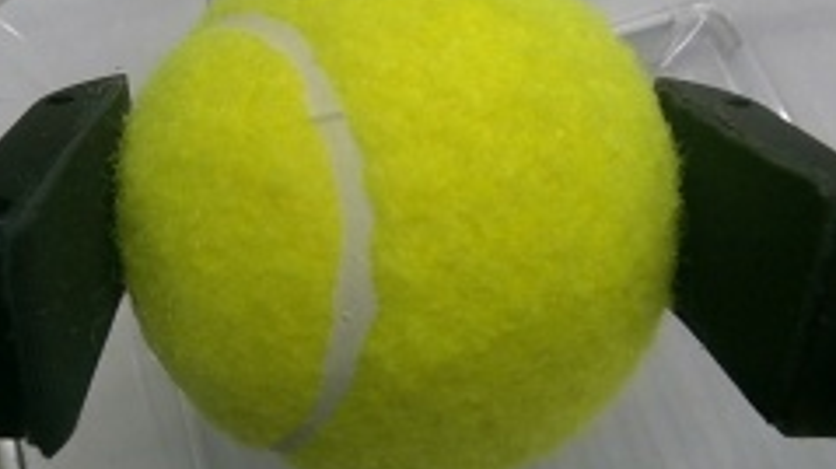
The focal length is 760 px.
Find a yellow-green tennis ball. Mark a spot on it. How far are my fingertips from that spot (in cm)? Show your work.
Where the fingertips would meet: pixel (372, 163), depth ≈ 10.8 cm
Yellow-green tennis ball: pixel (397, 169), depth ≈ 7.9 cm
Ahead = object depth - fingertip depth = 7.9 - 10.8 = -2.9 cm
Right of the fingertips ≈ 0.1 cm
Down from the fingertips ≈ 0.2 cm
Total distance = √(ahead² + right² + down²) = √((-2.9)² + 0.1² + 0.2²) = 2.9 cm
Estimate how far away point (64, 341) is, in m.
0.085
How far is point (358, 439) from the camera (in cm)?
8.8
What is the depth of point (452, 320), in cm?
8.1
